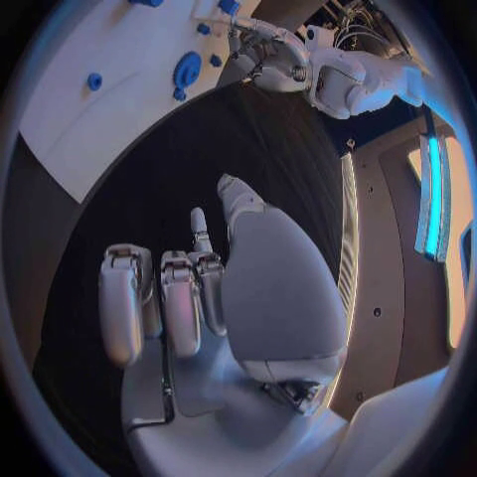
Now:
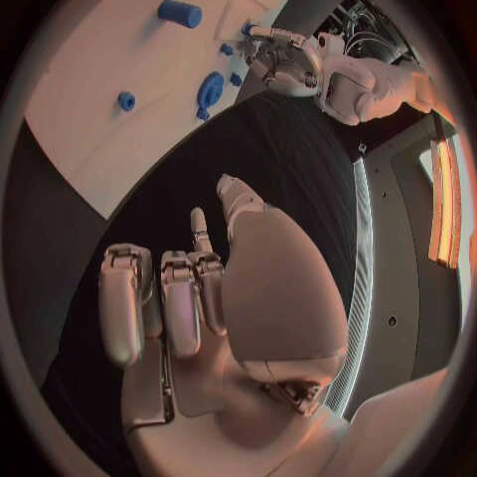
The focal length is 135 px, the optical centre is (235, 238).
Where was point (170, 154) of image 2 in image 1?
[146, 136]
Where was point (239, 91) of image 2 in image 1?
[221, 75]
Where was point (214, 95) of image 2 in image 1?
[191, 76]
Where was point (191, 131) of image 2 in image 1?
[168, 112]
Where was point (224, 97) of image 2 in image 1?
[203, 78]
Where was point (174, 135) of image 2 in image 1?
[149, 116]
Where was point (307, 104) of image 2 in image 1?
[297, 97]
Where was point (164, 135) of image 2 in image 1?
[138, 115]
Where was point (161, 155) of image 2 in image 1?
[136, 136]
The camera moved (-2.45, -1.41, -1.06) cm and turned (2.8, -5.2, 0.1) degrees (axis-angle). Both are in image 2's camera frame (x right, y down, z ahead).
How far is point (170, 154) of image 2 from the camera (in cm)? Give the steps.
In image 1: (146, 136)
Lens distortion: too large to triangulate
Depth ≈ 23.7 cm
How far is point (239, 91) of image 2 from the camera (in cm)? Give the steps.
In image 1: (221, 75)
Lens distortion: too large to triangulate
Depth ≈ 29.3 cm
